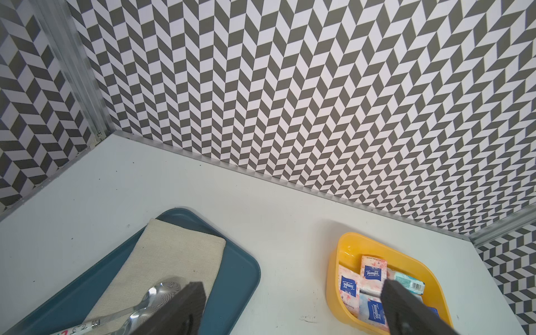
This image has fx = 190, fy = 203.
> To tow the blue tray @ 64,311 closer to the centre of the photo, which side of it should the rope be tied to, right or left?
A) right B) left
A) right
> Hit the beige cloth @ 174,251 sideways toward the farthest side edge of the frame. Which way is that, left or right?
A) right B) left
A) right
